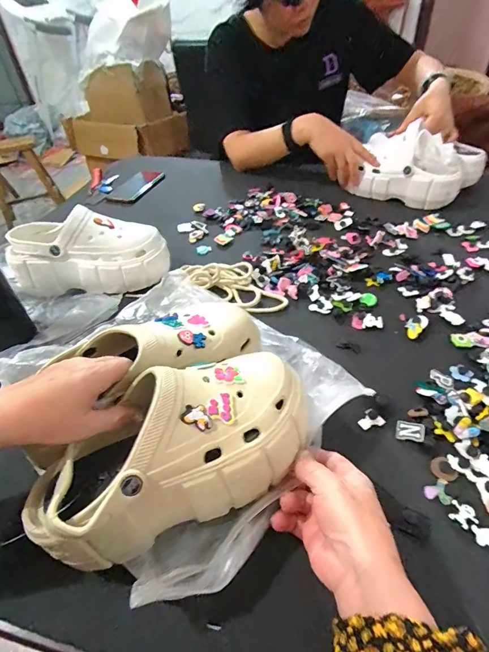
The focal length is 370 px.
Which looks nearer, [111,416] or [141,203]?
[111,416]

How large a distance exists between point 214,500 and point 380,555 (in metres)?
0.132

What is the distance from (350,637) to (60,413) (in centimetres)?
25.7

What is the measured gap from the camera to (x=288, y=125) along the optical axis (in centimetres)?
79.2

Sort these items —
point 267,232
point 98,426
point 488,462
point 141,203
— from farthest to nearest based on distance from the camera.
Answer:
point 141,203
point 267,232
point 488,462
point 98,426

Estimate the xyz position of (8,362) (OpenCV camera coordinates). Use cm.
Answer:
(-27.2, 4.2, 42.8)

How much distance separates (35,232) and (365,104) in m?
2.361

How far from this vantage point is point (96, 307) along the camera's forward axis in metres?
0.586

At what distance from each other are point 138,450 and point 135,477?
0.020m

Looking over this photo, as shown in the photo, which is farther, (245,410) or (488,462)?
(488,462)

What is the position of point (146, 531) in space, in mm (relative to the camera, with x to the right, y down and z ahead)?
(-78, 164, 297)

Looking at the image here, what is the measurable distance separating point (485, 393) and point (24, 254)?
66.3 cm

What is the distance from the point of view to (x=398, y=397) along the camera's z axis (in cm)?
42.6

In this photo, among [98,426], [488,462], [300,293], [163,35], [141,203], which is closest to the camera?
[98,426]

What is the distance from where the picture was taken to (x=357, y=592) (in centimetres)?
24.7

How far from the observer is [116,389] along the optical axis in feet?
1.147

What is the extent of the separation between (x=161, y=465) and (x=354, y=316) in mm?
349

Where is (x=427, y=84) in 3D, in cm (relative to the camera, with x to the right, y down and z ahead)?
(40.8, -54.1, 83.1)

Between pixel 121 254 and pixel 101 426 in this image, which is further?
pixel 121 254

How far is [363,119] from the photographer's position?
7.583ft

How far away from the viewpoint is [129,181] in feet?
2.982

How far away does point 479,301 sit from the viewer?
54.0 cm

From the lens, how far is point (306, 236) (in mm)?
660
